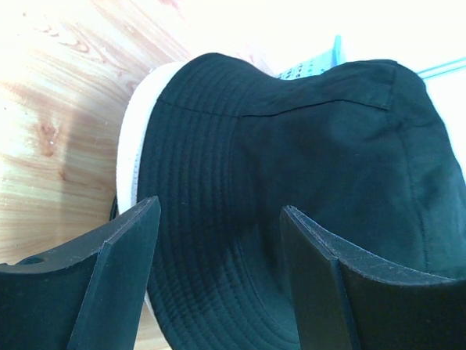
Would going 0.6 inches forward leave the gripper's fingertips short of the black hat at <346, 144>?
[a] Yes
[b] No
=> a
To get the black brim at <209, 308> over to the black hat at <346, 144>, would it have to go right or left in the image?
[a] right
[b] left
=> a
